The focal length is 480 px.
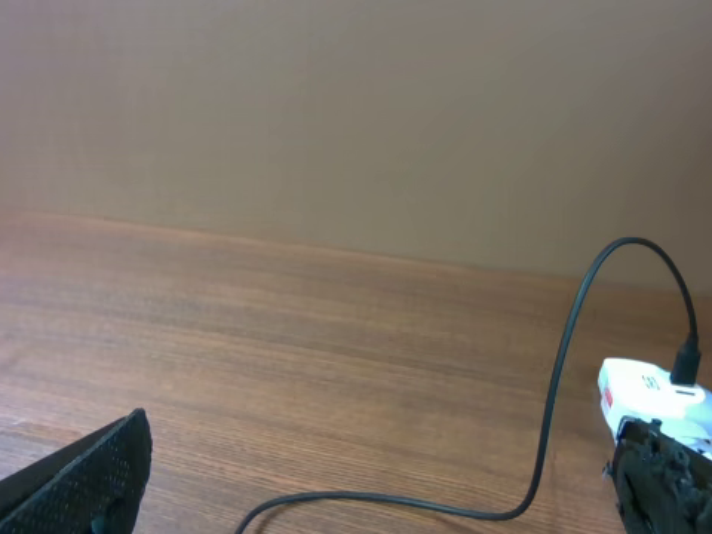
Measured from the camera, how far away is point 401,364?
0.424 meters

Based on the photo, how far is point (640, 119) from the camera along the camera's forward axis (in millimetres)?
507

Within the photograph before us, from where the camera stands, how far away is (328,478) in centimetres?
31.4

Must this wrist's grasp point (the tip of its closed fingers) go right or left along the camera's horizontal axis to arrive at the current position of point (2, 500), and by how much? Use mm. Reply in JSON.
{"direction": "left", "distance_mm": 51}

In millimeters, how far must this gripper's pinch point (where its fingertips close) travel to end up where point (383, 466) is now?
250

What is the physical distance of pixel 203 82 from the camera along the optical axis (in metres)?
0.605

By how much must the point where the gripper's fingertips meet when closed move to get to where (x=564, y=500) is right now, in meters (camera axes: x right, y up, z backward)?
(0.128, -0.115, -0.204)

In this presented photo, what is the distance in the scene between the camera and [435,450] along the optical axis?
1.101ft

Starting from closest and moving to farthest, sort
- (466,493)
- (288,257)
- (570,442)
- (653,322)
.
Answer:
(466,493) → (570,442) → (653,322) → (288,257)

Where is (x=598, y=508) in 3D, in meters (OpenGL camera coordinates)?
(0.154, -0.153, -0.294)

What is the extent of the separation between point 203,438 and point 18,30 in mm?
605

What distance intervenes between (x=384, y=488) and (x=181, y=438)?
14.7 cm

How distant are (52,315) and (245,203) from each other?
26.7 cm

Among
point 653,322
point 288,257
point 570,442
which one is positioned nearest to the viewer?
point 570,442

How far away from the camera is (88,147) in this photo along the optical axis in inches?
26.90

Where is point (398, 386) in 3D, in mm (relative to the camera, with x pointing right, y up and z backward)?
(36, -99, -397)

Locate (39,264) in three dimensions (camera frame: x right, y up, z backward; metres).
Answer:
(-0.371, 0.003, -0.585)

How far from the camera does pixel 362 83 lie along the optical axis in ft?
1.840

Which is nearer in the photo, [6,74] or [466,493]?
[466,493]

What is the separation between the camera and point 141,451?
0.095m

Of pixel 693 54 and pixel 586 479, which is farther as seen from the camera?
pixel 693 54

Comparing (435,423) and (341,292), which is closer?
(435,423)

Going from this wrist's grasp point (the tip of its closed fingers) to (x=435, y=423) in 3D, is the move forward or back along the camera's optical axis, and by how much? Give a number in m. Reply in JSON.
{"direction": "forward", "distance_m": 0.265}

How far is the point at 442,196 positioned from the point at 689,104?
11.12 inches

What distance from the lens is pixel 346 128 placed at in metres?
0.587

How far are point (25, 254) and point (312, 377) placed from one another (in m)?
0.433

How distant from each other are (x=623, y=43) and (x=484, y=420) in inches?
16.18
